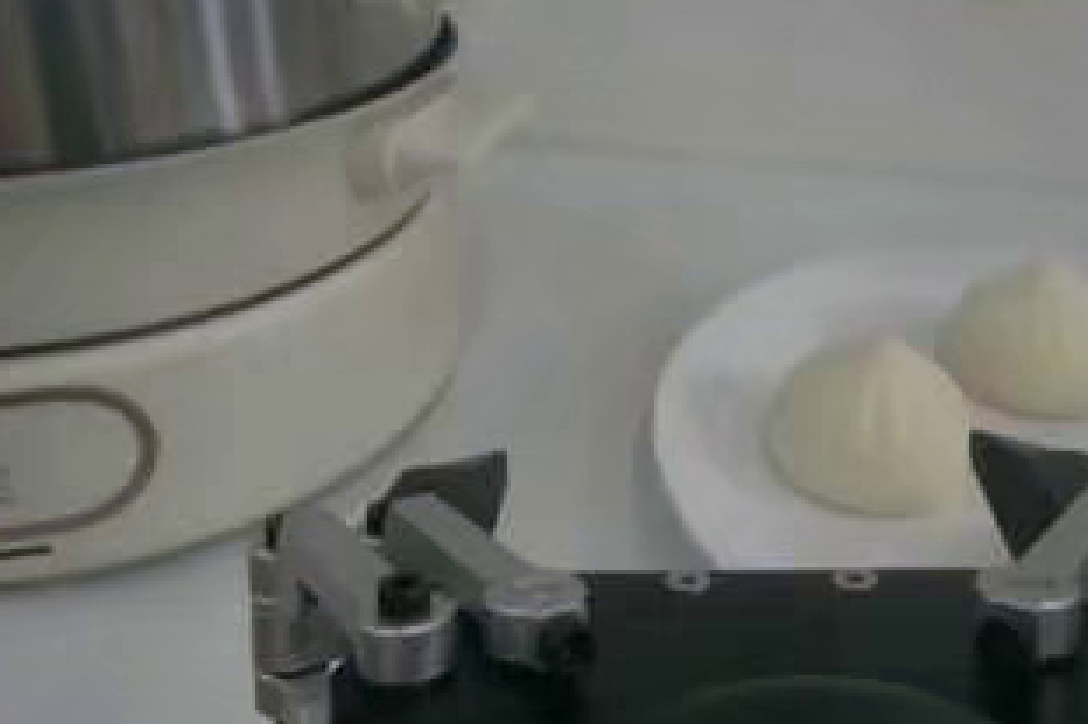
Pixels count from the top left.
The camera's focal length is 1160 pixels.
Is the baozi at column 872, row 424 more than 4 centimeters in width? (yes/no)
=> Yes
I'm wondering how far the baozi at column 872, row 424 is from the steamer at column 19, row 201. I need it in centimeters.
=> About 28.9 centimeters
Is it the steamer at column 19, row 201 or the baozi at column 872, row 424 that's closer to the camera?
=> The steamer
